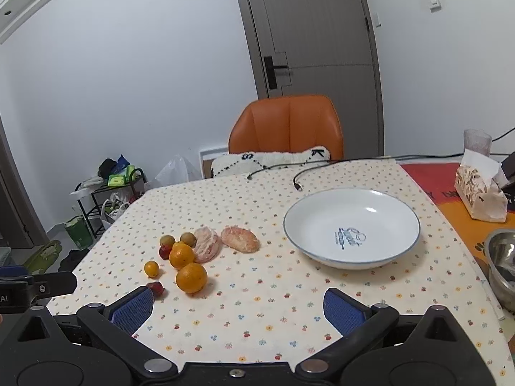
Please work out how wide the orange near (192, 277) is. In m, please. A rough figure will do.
Maybe 0.04 metres.
